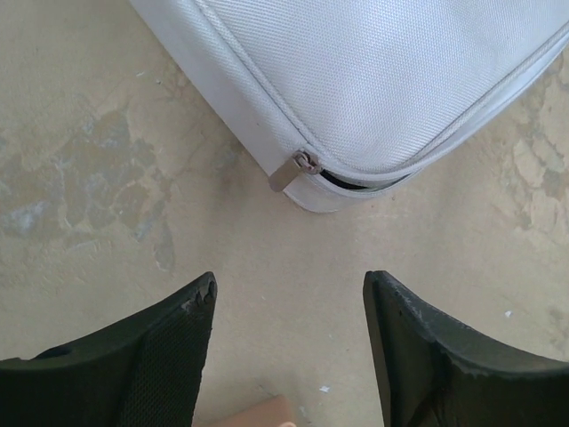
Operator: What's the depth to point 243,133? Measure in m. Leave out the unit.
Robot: 0.249
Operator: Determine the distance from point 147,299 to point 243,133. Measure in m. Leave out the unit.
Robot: 0.129
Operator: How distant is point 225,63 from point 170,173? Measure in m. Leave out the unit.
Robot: 0.104
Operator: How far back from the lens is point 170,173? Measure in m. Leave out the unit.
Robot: 0.275
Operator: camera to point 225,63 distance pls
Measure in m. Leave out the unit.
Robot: 0.198
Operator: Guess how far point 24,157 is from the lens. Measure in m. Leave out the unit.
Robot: 0.264
